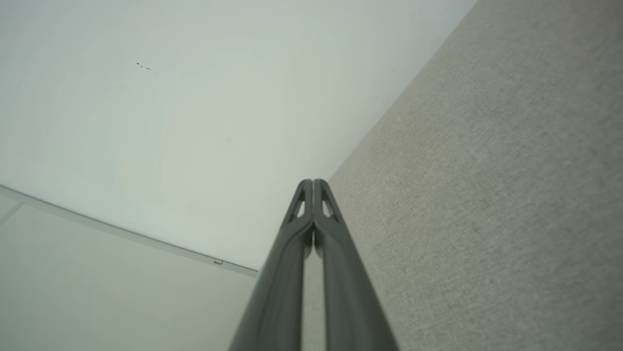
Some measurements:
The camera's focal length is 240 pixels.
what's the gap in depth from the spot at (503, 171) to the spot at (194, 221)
0.755 meters
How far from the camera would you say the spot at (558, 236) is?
0.132 meters
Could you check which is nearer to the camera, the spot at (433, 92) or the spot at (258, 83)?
the spot at (433, 92)
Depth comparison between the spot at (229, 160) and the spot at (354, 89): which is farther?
the spot at (229, 160)
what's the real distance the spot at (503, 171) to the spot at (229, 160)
0.688 meters
